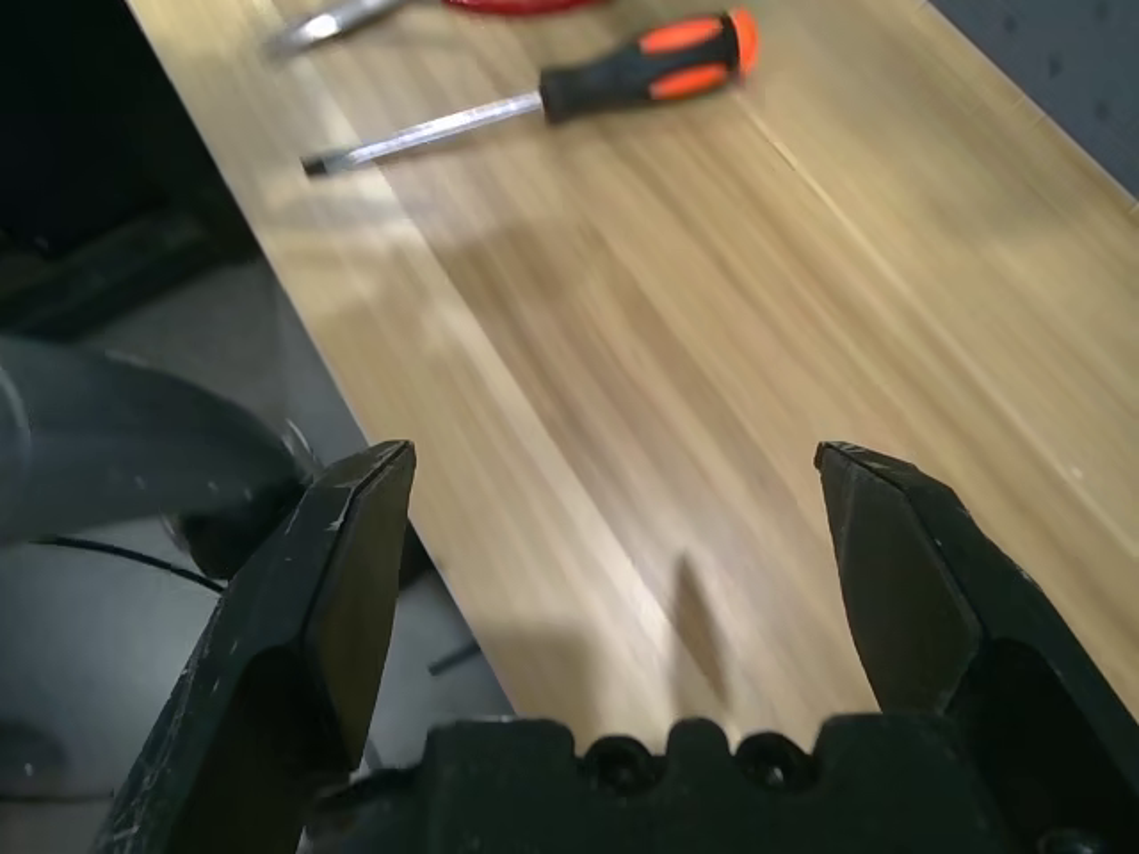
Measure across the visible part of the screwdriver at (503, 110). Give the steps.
Actual size ≈ 18.4 cm
Edges: (305, 167), (759, 38)
Size in pixels = √((759 - 305)² + (167 - 38)²) = 472 px
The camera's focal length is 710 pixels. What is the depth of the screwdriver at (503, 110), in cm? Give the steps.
Distance from the camera = focal length × actual size / size in pixels = 710 × 18.4 / 472 = 27.7 cm
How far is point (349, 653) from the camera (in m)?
0.09
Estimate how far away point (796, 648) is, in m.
0.21
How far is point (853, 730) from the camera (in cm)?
6.3
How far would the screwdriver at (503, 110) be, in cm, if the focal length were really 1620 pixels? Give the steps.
Distance from the camera = focal length × actual size / size in pixels = 1620 × 18.4 / 472 = 63.2 cm
